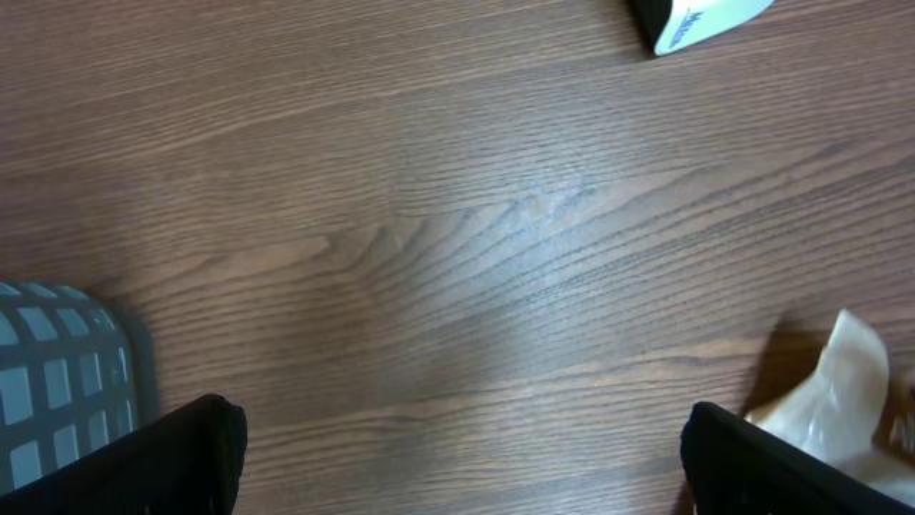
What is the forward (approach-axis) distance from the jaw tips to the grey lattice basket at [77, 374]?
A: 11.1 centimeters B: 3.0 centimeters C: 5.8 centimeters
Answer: A
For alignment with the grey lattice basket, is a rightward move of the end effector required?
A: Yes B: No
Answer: B
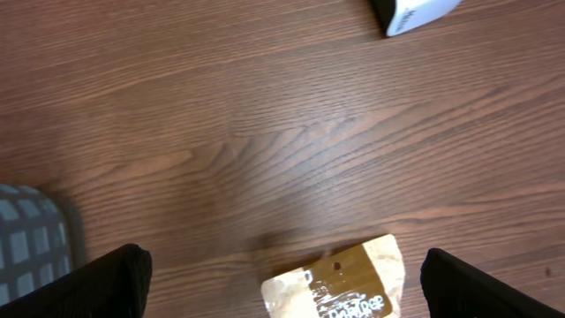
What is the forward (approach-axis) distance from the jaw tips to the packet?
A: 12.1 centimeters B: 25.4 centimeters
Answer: A
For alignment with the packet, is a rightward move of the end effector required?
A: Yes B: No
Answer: A
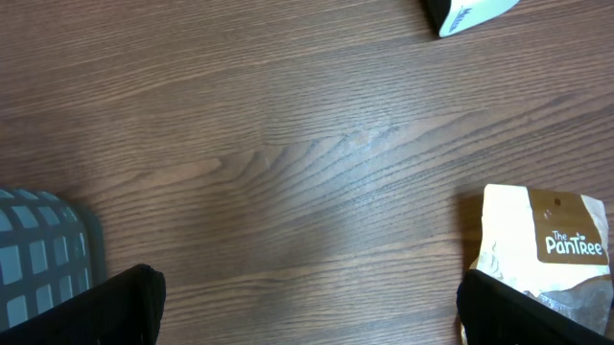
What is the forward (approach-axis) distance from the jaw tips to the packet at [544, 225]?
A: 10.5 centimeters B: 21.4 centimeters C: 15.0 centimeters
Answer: C
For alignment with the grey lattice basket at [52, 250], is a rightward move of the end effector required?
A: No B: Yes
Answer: A
